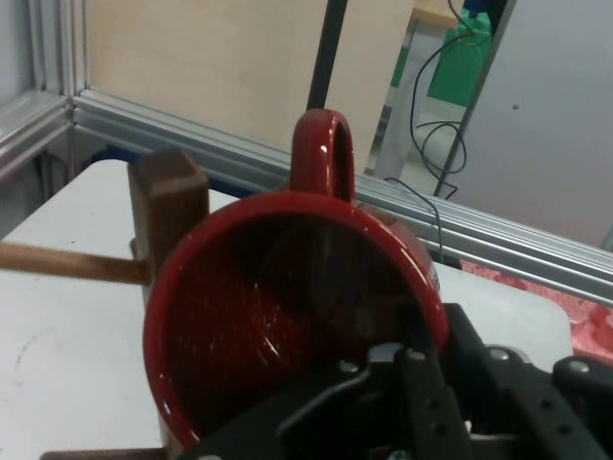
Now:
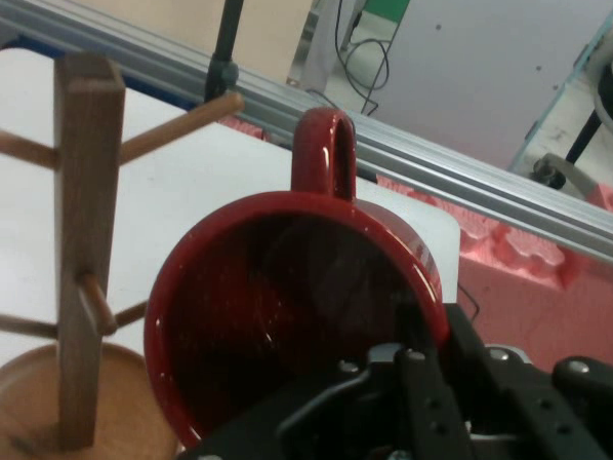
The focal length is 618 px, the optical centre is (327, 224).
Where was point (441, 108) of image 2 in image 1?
[523, 187]
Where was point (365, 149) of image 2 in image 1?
[448, 234]
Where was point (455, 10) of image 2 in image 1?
[532, 90]
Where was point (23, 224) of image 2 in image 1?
[120, 335]
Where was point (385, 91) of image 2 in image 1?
[463, 173]
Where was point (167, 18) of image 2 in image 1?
[246, 120]
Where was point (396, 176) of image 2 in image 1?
[480, 259]
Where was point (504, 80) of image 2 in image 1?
[589, 156]
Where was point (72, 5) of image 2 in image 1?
[156, 114]
